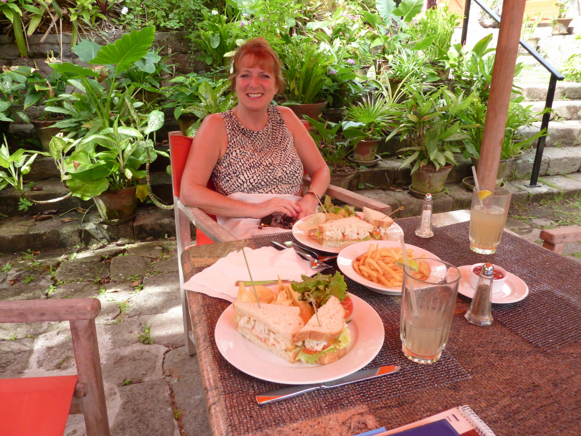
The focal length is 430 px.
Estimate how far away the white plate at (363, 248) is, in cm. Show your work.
Opposite edges: (337, 263), (438, 258)
Real span ≈ 26.8 cm
Span in pixels = sqrt((438 - 337)^2 + (263 - 258)^2) = 101 px
Depth = focal length * real span / span in pixels = 430 * 26.8 / 101 = 114.1 cm
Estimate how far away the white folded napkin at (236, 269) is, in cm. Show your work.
Opposite edges: (182, 288), (296, 253)
Real span ≈ 30.1 cm
Span in pixels = sqrt((296 - 182)^2 + (288 - 253)^2) = 119 px
Depth = focal length * real span / span in pixels = 430 * 30.1 / 119 = 108.8 cm
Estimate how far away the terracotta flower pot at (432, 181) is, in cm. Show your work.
Opposite edges: (411, 174), (449, 173)
Real span ≈ 33.3 cm
Span in pixels = sqrt((449 - 411)^2 + (174 - 173)^2) = 38 px
Depth = focal length * real span / span in pixels = 430 * 33.3 / 38 = 376.8 cm
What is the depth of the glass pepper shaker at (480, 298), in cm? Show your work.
Opposite edges: (490, 263), (469, 322)
Real span ≈ 13.1 cm
Span in pixels = sqrt((490 - 469)^2 + (322 - 263)^2) = 63 px
Depth = focal length * real span / span in pixels = 430 * 13.1 / 63 = 89.4 cm
